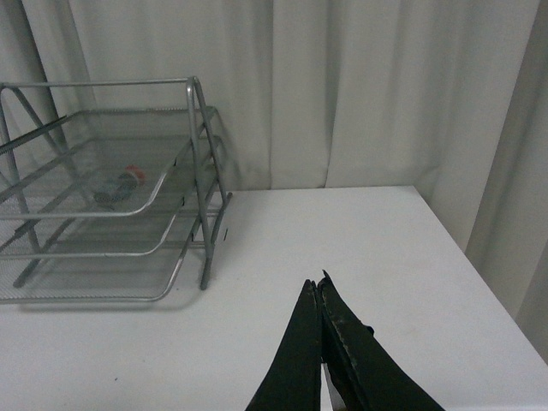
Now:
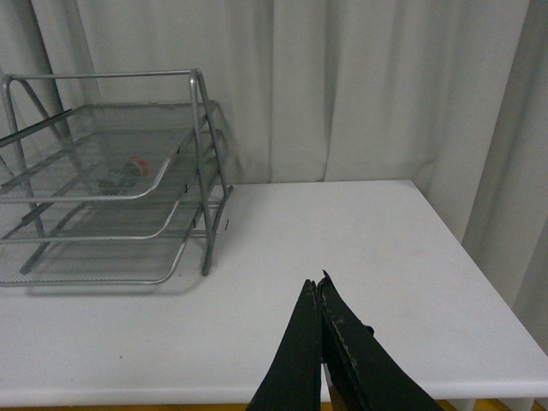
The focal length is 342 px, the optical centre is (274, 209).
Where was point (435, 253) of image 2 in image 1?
[439, 264]
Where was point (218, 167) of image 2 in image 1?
[217, 174]
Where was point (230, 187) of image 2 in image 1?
[229, 193]
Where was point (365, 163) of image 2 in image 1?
[367, 169]
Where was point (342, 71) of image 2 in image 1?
[343, 76]
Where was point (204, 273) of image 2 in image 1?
[202, 287]
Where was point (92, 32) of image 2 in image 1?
[86, 36]
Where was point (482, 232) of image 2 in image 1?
[486, 239]
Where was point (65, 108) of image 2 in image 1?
[60, 114]
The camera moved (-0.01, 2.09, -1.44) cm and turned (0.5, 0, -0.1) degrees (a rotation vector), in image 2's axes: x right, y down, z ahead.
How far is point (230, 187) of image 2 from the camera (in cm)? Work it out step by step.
Same point in image 1: (229, 193)
Lens distortion: small
Corrected for the turn = (229, 193) rotated by (-0.5, 0, 0.1) degrees = (229, 196)
Shift in y = 196 - 187 = 9 px, too small to triangulate
Depth by eye ~ 70.7 cm
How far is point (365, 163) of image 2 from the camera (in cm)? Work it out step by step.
Same point in image 1: (367, 169)
Lens distortion: small
Corrected for the turn = (367, 169) rotated by (-0.5, 0, 0.1) degrees = (367, 172)
Shift in y = 172 - 163 = 9 px, too small to triangulate
Depth by eye ~ 70.2 cm
